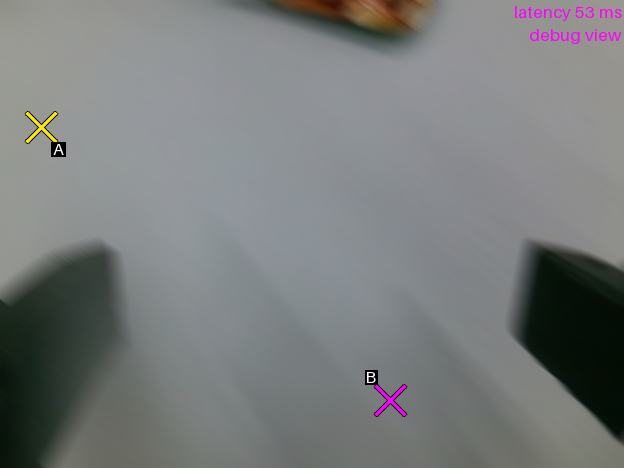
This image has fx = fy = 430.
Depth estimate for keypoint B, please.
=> 12.0cm
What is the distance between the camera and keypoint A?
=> 16.5cm
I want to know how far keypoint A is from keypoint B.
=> 16.7cm
